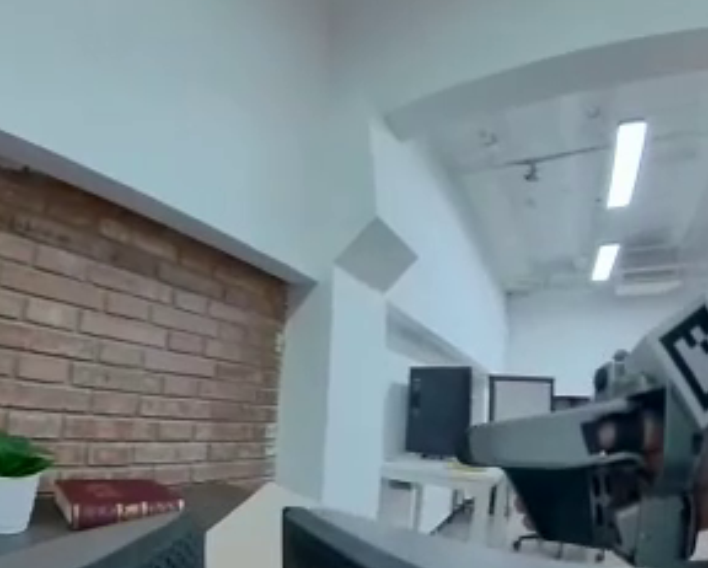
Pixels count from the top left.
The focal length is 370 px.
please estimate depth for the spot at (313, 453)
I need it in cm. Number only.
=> 109.6
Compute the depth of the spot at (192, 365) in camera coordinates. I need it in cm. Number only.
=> 91.2
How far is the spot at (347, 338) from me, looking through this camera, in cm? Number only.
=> 128.6
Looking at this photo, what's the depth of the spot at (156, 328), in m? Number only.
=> 0.828
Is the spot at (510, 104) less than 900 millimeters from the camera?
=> Nope.
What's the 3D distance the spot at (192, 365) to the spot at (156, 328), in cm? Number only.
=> 15.3
